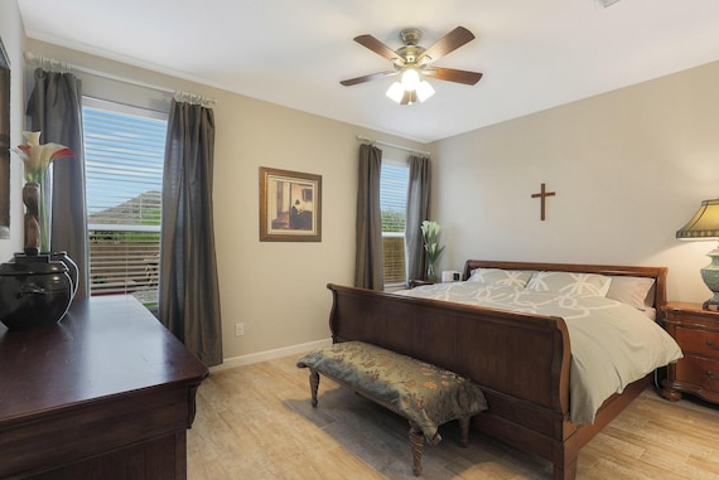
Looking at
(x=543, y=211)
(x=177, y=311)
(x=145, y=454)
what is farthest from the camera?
(x=543, y=211)

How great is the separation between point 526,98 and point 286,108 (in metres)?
2.48

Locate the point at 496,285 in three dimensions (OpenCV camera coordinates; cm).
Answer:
(140, 46, 358)

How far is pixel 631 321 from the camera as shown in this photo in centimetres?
245

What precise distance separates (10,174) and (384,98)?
9.62ft

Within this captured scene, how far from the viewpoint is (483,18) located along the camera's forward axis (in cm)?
232

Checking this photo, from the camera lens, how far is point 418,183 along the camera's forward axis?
491 centimetres

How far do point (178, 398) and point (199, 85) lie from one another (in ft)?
10.5

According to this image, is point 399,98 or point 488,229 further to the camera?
point 488,229

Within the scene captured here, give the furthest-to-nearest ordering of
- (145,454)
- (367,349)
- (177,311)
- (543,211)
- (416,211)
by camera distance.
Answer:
1. (416,211)
2. (543,211)
3. (177,311)
4. (367,349)
5. (145,454)

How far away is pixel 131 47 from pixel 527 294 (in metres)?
3.79

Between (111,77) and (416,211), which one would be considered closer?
(111,77)

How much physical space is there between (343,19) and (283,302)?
264 cm

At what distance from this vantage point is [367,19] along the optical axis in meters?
2.34

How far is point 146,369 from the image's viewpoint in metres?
0.89

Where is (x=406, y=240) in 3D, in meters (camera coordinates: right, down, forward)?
(0.66, 0.00, 4.92)

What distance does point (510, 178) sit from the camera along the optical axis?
4.22m

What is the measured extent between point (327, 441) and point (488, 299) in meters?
1.69

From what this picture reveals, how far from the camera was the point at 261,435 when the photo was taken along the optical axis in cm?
226

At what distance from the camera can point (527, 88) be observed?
11.0ft

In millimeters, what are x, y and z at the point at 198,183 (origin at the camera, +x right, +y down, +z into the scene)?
(-1406, -495, 3151)

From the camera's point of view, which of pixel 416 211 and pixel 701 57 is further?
pixel 416 211

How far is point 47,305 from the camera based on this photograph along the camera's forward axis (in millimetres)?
1335
